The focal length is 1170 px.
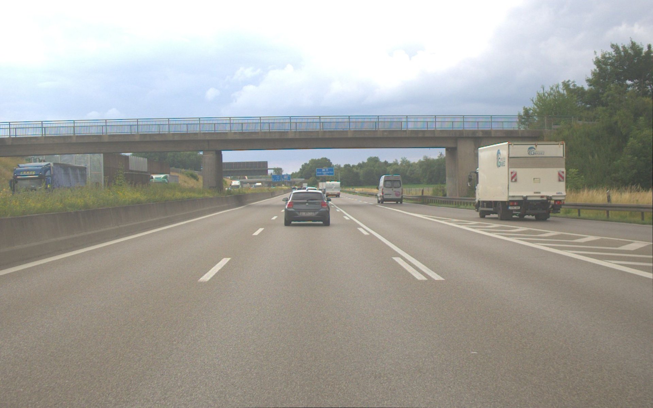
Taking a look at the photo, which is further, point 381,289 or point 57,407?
point 381,289

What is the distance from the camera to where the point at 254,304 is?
15.0m

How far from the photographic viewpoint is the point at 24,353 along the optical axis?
1069 cm

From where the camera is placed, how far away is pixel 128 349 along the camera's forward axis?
1089 centimetres

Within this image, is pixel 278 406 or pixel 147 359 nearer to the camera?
pixel 278 406

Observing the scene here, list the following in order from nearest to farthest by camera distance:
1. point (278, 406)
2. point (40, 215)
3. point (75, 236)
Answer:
point (278, 406)
point (40, 215)
point (75, 236)

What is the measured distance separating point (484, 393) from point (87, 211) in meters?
23.3

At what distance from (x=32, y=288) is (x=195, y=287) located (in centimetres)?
250

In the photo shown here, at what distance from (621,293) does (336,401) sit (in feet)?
30.6

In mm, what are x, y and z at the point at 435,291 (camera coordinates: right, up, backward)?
(1621, -1317, -16937)

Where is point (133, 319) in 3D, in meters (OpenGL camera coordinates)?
(-2.21, -1.38, -13.51)

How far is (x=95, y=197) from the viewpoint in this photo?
38.4 metres

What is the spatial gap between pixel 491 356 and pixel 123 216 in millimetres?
26910

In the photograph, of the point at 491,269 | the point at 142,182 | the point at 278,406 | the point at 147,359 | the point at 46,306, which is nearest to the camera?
the point at 278,406

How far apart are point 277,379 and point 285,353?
1.52 m

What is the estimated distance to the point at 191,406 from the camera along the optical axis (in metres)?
8.08

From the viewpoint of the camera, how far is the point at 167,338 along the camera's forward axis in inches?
462

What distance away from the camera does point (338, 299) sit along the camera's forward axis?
1567cm

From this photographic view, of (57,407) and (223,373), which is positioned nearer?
(57,407)

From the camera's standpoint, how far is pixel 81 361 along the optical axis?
10.2 metres

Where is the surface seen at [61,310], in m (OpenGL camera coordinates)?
(-3.25, -1.36, -14.41)

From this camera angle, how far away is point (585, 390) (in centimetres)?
873

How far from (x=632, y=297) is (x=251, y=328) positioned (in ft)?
20.1
